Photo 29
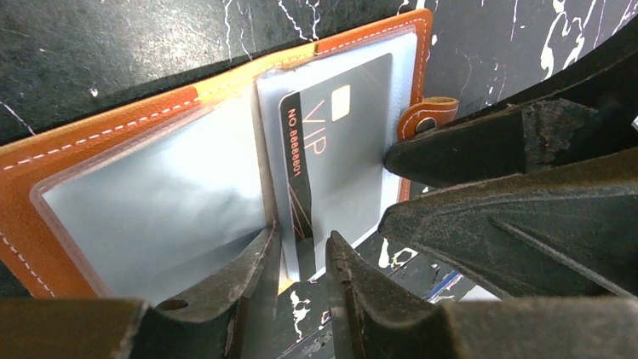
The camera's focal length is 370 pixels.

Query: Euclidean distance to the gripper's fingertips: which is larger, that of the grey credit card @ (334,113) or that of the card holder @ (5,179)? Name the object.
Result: The card holder
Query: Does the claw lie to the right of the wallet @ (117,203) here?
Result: Yep
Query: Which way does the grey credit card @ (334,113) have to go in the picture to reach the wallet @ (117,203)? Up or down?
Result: Down
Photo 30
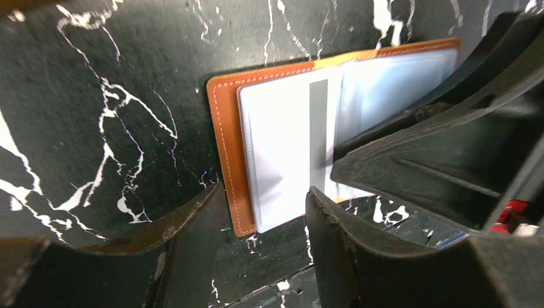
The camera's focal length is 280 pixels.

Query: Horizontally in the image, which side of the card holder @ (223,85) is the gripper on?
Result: Right
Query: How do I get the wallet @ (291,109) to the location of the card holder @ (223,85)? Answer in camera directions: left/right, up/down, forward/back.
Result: Left 34mm; up 10mm; back 13mm
